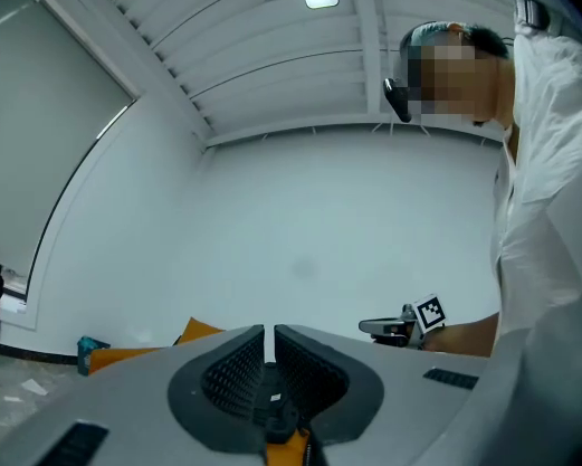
Can you tell how far the point at (253, 222) is from the camera? Answer: 1.29 m
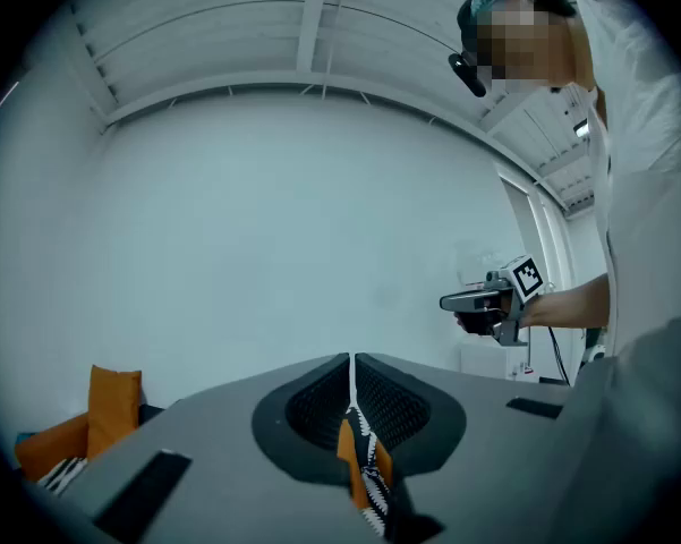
Can you tell how far the point at (366, 221) is from the camera? Answer: 0.82 m
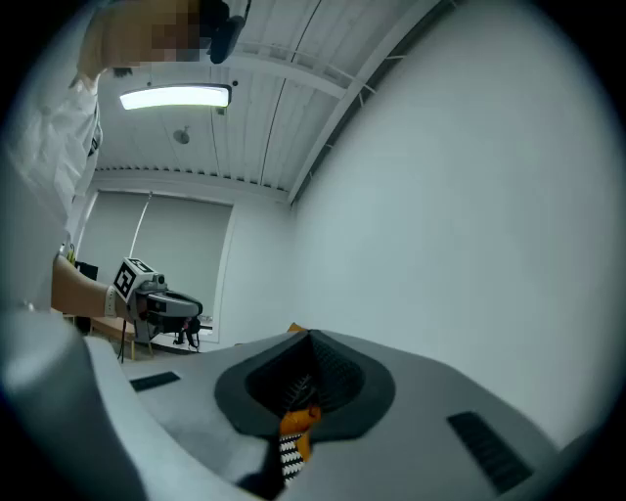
Can you tell how far the point at (276, 301) is from the camera? Answer: 2.08 m
